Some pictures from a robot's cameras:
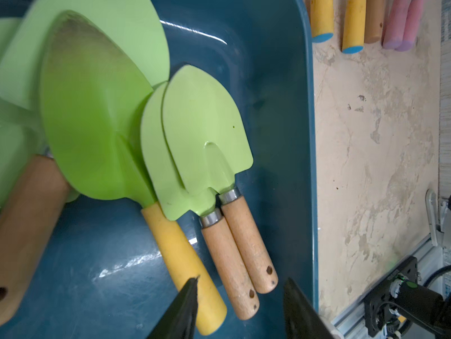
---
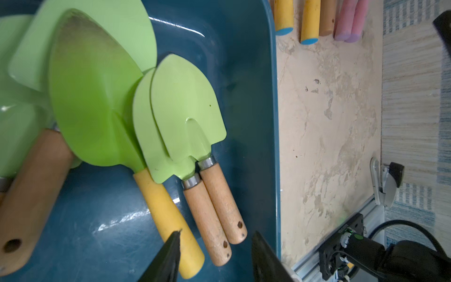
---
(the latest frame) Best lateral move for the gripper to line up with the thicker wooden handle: left.
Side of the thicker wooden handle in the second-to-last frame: left.
